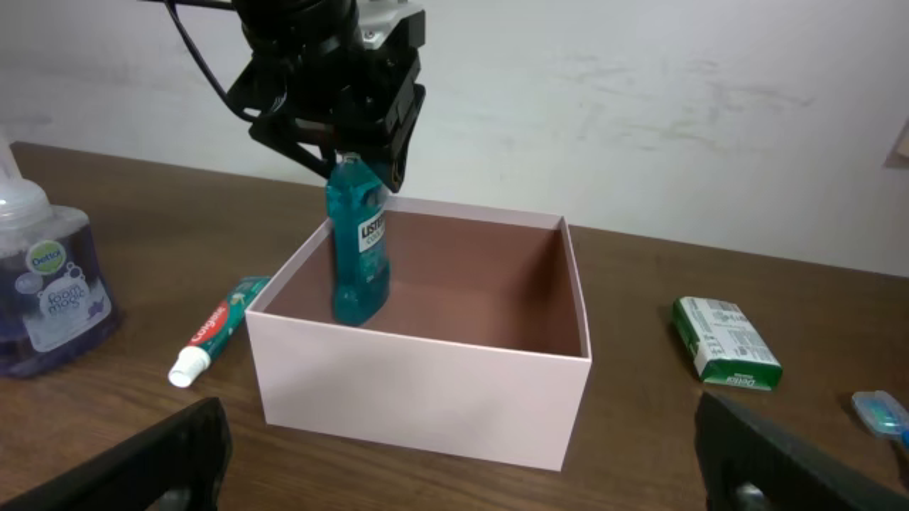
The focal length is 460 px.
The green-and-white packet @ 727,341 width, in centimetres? 9.1 cm
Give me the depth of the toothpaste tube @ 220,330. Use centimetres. 35.7 cm
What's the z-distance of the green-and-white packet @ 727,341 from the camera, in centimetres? 36.6 cm
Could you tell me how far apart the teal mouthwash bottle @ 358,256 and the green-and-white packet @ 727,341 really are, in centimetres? 30.1 cm
